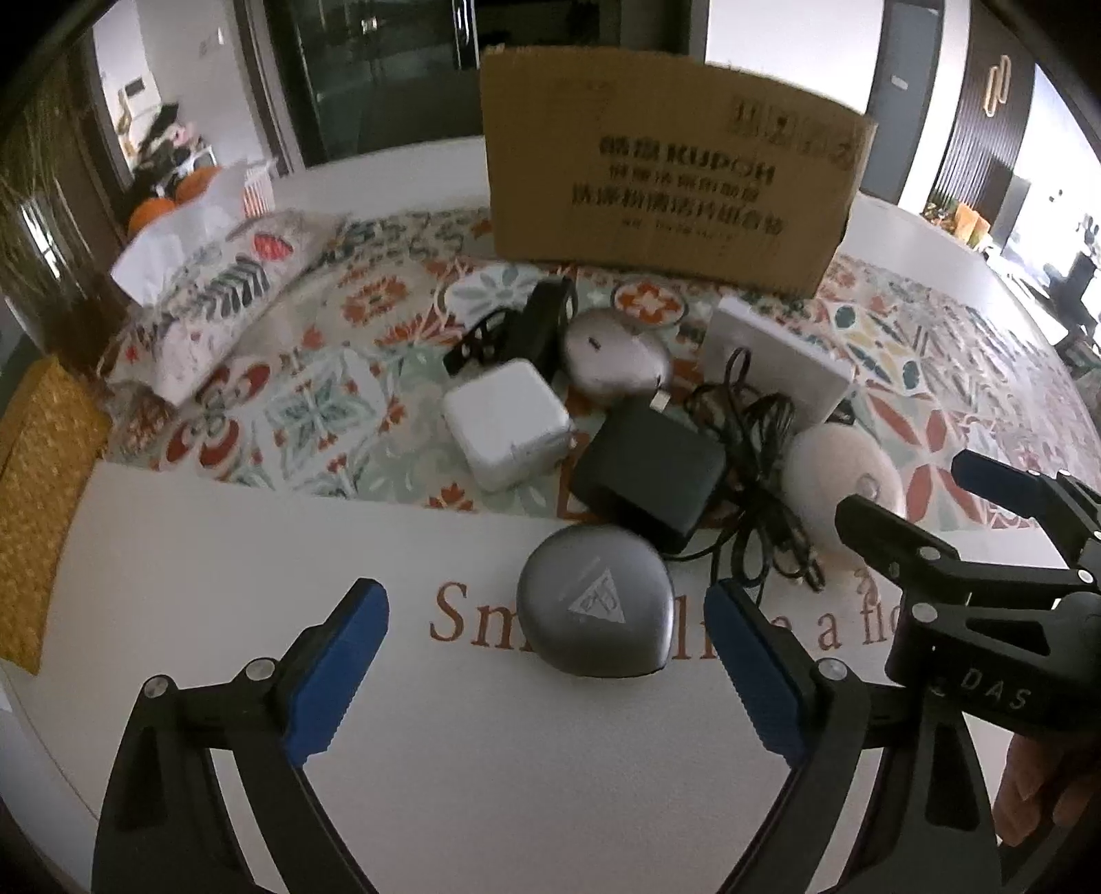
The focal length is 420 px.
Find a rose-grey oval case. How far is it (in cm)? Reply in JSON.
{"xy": [612, 351], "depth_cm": 18.7}
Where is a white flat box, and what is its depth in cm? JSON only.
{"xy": [777, 358], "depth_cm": 17.4}
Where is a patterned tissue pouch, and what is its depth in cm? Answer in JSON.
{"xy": [212, 302], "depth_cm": 21.4}
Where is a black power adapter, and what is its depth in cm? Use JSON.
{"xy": [647, 474], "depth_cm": 15.5}
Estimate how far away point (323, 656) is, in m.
0.073
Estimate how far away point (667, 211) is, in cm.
21.3
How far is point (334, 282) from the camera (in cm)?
28.4
